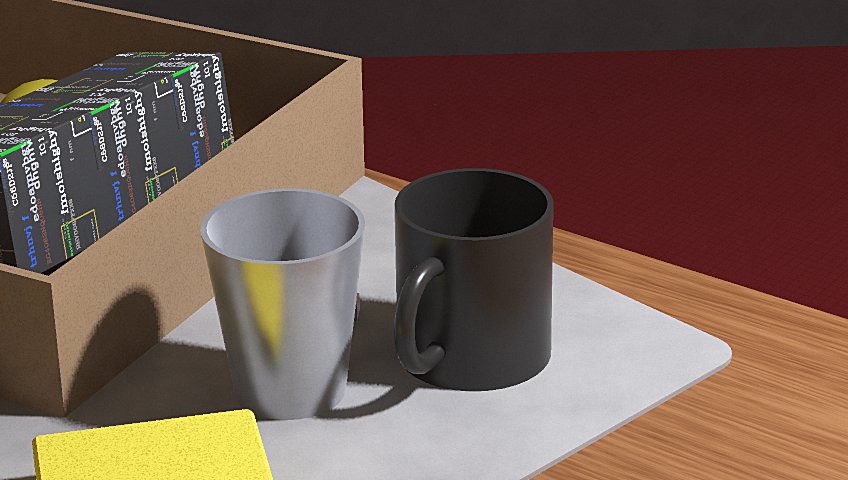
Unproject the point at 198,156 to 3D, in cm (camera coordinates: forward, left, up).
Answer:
(127.2, 12.6, 4.7)

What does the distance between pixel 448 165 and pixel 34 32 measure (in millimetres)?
1916

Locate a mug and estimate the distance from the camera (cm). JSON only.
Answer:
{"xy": [473, 284], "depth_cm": 110.1}

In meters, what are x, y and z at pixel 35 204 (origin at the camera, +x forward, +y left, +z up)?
(1.146, 0.196, 0.018)

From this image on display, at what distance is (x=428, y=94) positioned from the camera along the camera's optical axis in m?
3.535

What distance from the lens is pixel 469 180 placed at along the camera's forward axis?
1159 mm

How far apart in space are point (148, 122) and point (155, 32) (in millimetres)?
154

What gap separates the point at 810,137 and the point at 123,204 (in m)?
2.293

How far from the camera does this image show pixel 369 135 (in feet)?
11.173

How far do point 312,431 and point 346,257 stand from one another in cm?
9.0

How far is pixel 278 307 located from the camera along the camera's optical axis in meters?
1.069

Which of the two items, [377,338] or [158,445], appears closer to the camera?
[158,445]

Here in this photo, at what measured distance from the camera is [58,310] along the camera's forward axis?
108.8 cm

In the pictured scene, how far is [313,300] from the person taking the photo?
107.1cm

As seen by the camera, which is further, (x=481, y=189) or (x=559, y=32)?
(x=559, y=32)

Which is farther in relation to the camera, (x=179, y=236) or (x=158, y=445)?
(x=179, y=236)

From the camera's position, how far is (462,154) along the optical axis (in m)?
3.343

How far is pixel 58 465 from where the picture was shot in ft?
3.377
